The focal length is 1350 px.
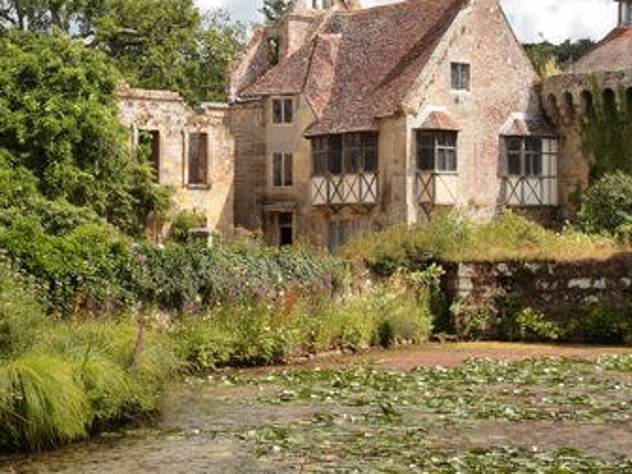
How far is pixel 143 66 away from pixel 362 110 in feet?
46.3

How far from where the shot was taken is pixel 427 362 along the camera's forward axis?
21285 millimetres

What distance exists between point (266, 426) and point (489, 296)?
475 inches

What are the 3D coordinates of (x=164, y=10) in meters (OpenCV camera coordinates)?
(-5.81, -8.69, 51.62)

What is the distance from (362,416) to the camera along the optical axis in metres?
15.0

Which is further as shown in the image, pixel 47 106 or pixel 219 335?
pixel 47 106

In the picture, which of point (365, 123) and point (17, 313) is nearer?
point (17, 313)

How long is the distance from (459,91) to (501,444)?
2725cm

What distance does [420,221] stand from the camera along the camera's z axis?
3861 cm

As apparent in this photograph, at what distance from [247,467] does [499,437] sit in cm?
290

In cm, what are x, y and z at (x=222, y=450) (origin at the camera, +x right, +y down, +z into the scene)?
(-89, 204, 1301)

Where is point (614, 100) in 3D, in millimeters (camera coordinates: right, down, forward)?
(8624, -3949, 39192)

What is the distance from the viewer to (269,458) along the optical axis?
1250 centimetres

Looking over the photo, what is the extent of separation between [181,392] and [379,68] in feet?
81.7

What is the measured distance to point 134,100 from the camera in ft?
132

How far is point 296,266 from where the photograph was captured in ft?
77.5

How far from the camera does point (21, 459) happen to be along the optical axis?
502 inches

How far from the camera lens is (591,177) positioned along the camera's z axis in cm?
3985

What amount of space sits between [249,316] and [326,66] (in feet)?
72.4

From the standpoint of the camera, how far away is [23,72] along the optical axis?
33.3 meters

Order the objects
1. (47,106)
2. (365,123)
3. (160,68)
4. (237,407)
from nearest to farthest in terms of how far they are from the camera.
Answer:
(237,407), (47,106), (365,123), (160,68)

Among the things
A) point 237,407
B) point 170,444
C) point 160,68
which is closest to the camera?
point 170,444

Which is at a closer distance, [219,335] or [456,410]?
[456,410]
